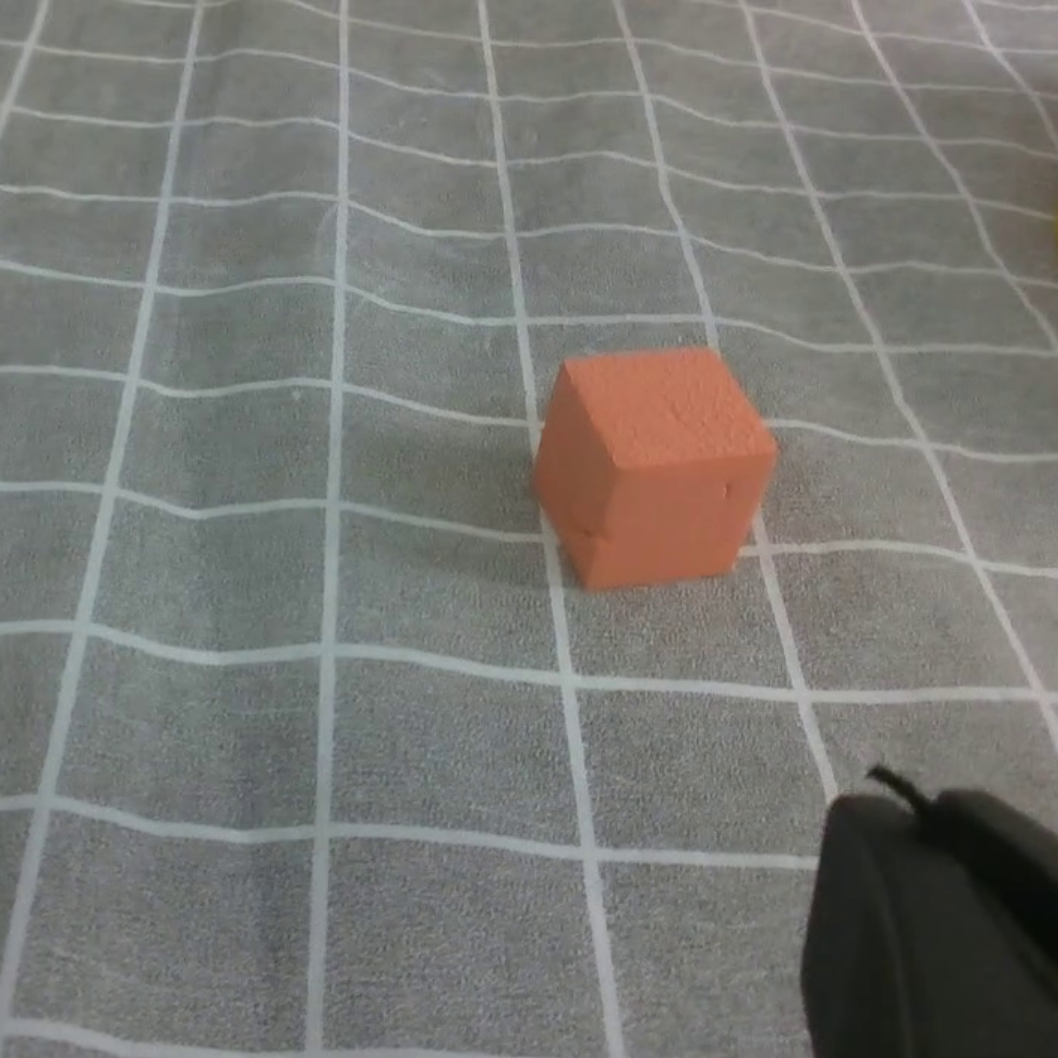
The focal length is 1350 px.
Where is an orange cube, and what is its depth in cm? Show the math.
Location: (660, 447)
Edge pixels: (535, 479), (775, 455)
Size in the image = sqrt((775 - 535)^2 + (479 - 455)^2) = 241 px
Physical size: about 5.2 cm
Depth = focal length * physical size / size in the image = 1350 * 5.2 / 241 = 29.1 cm
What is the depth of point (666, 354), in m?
0.289
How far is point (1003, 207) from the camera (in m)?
0.419
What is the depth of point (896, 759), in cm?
26.4
